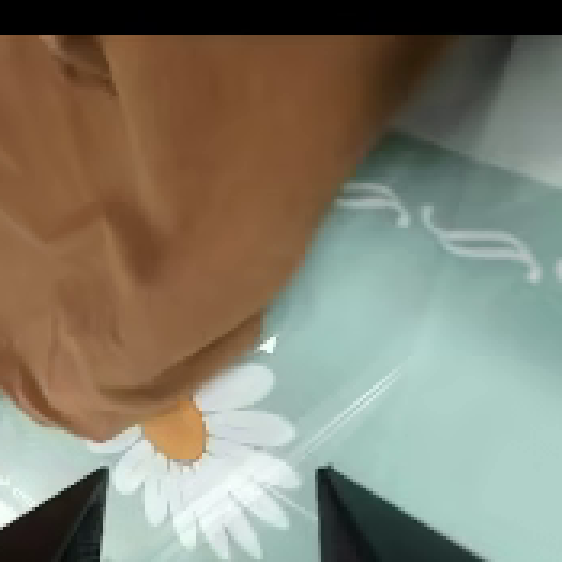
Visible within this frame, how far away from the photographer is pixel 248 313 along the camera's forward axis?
24.3 cm

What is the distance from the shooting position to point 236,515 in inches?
11.66

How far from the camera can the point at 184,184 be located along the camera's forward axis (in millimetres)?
233

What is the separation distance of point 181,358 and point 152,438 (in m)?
0.064

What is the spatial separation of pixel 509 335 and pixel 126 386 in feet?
0.486

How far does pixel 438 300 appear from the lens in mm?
205

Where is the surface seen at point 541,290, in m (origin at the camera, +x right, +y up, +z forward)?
(0.063, -0.003, 0.187)

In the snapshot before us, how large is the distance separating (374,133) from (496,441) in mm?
91

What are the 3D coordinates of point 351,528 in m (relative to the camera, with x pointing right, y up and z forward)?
(0.016, -0.055, 0.163)

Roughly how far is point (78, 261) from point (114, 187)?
43 mm

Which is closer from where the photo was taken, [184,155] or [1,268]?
[184,155]

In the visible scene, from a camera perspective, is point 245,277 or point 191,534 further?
point 191,534

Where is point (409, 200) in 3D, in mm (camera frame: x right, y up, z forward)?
(33, 21, 200)

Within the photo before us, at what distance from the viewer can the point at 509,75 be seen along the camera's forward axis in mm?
174

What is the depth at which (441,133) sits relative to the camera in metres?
0.188

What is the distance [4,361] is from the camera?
13.28 inches

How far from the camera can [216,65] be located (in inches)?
8.40

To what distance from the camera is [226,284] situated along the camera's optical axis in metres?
0.243

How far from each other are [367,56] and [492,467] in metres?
0.118
